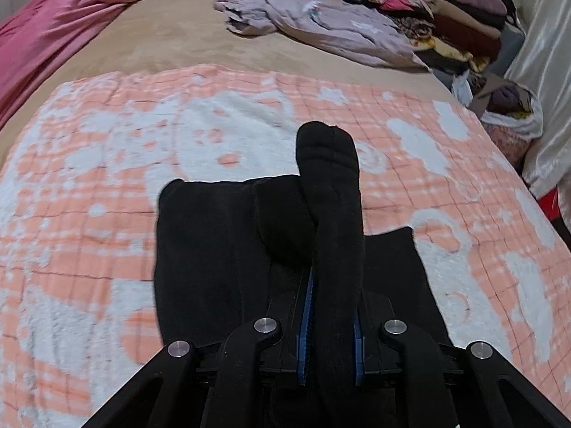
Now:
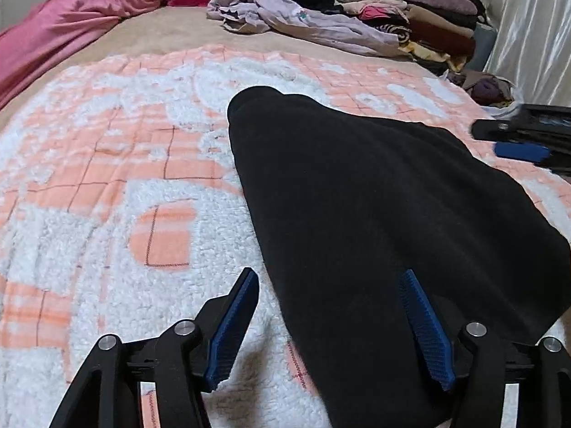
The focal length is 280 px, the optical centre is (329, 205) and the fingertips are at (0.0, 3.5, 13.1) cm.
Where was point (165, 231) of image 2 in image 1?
[149, 336]
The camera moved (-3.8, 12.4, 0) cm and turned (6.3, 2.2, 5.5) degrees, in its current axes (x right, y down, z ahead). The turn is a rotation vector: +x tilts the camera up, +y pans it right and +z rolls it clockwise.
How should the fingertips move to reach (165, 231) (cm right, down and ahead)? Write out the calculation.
Match in image 1: (149, 336)
Lens distortion: too large to triangulate
Estimated depth ≈ 15.8 cm
Right of the camera ≈ -10.6 cm
Down from the camera ≈ 1.7 cm
Offset = (right, down, depth) − fingertips = (-10.6, 1.7, 15.8) − (0.0, 3.5, 13.1) = (-10.6, -1.8, 2.7) cm
If I closed now, would that point be between the fingertips? no
